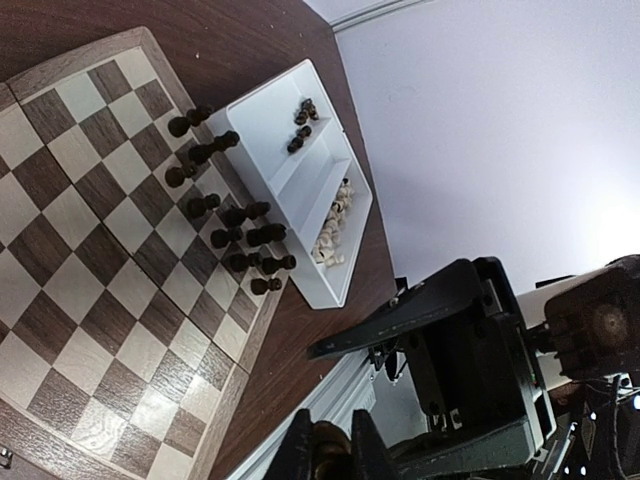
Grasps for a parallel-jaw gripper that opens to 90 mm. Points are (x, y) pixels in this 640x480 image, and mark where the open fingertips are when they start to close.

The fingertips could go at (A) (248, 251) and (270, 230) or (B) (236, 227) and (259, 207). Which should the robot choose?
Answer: A

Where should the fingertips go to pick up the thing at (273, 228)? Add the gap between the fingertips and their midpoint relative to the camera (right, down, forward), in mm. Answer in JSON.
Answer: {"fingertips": [[254, 257], [262, 217]], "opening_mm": 43, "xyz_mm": [-66, -12, 309]}

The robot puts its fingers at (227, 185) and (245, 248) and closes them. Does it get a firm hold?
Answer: Yes

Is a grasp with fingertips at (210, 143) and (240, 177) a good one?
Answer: No

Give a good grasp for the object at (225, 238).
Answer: [[224, 204], [247, 235]]

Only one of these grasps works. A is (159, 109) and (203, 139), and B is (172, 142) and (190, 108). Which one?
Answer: B

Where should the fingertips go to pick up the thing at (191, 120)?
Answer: [[173, 144], [187, 105]]

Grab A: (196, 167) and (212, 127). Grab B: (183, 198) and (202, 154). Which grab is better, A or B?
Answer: A

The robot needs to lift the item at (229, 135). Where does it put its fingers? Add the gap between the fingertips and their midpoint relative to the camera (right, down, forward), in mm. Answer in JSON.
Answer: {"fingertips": [[194, 140], [213, 167]], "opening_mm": 27, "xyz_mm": [-99, -76, 248]}

